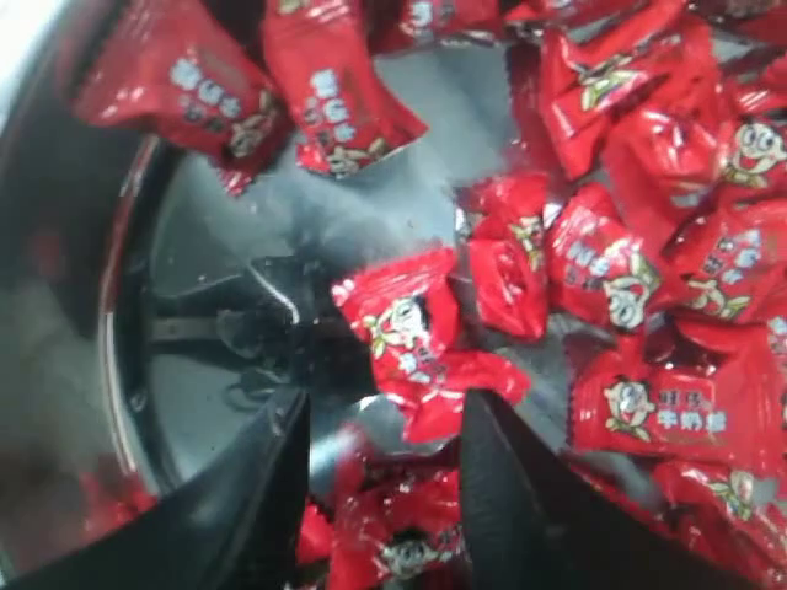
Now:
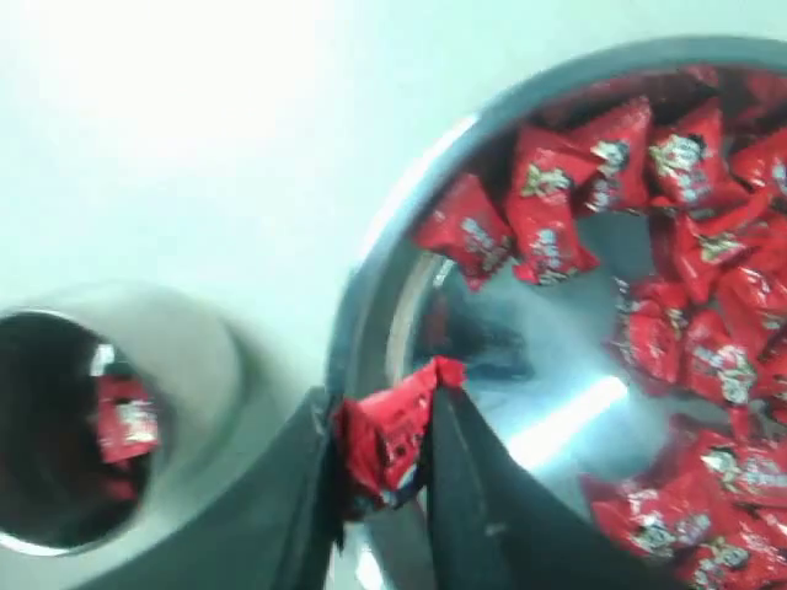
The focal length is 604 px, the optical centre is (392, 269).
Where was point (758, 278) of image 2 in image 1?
[667, 125]
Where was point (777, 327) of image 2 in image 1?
[694, 203]
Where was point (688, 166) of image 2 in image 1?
out of view
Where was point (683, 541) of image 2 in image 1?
hidden
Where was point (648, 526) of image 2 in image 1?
hidden
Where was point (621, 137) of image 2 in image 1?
out of view
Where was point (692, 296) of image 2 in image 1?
[567, 167]
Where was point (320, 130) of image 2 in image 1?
out of view
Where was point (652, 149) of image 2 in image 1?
out of view
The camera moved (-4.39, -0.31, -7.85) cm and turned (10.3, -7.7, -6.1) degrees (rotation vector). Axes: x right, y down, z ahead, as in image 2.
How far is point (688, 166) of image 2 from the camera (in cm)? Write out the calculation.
In image 1: out of view, so can't triangulate
Depth ≈ 19.4 cm
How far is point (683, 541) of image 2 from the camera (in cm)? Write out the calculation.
In image 1: hidden, so can't triangulate
Depth ≈ 20.5 cm
